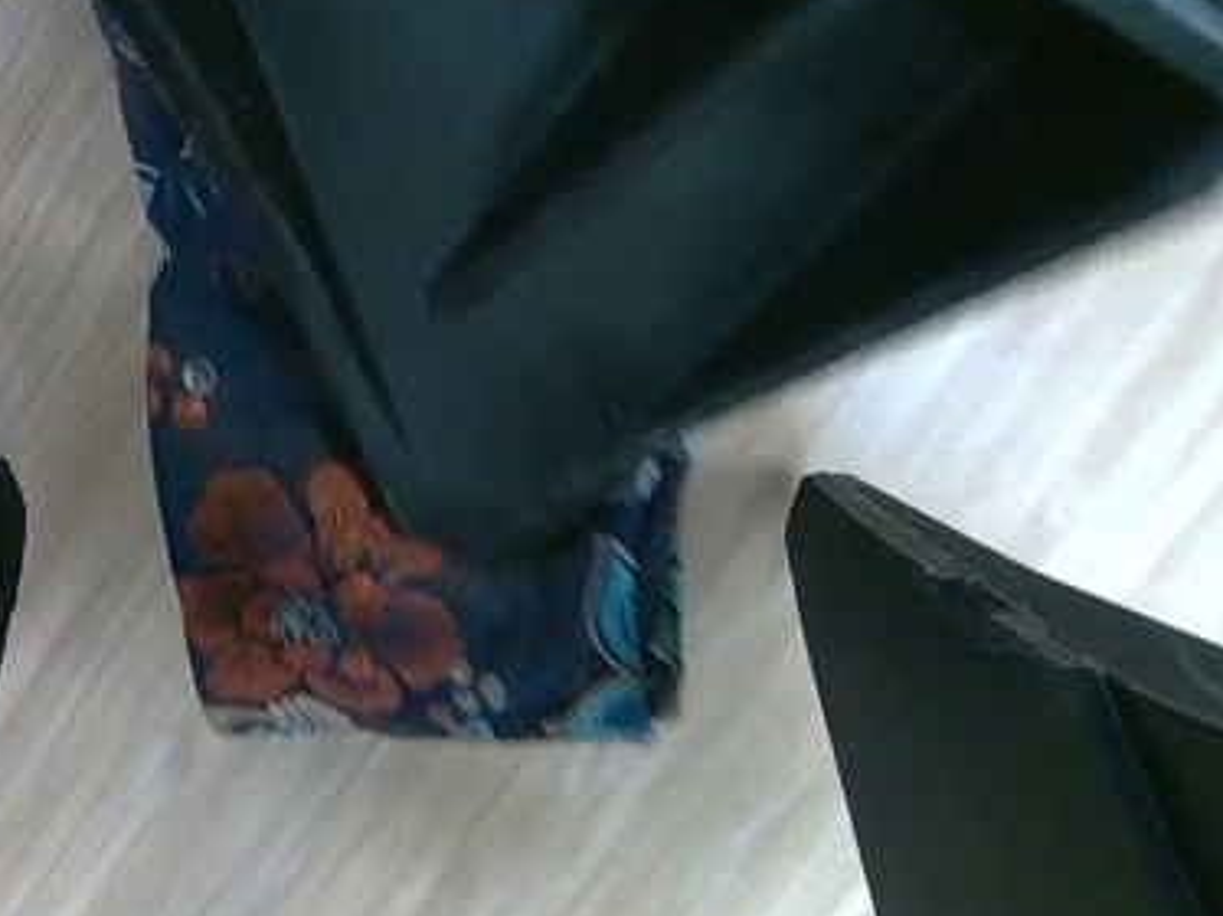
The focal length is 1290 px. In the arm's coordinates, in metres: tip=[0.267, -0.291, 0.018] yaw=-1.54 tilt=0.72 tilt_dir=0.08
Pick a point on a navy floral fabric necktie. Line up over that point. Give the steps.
Navy floral fabric necktie: pixel (328, 619)
Going straight down, the gripper lands at: (415, 488)
Error right in the picture ~ -0.006 m
Error up in the picture ~ -0.005 m
Picture right, in the arm's axes = (cos(yaw), sin(yaw)) = (cos(-1.54), sin(-1.54)) = (0.031, -1.000)
Picture up, in the arm's axes = (-sin(yaw), cos(yaw)) = (1.000, 0.031)
Move = error right * picture right + error up * picture up = -0.006 * (0.031, -1.000) + (-0.005) * (1.000, 0.031) = (-0.005, 0.006) m
Target = tip + move = (0.267, -0.291) + (-0.005, 0.006) = (0.262, -0.285) m
Distance to move = sqrt((-0.005)**2 + 0.006**2) = 0.008 m
Lined up to begin with (within 0.02 m)? 0.008 < 0.02, so yes
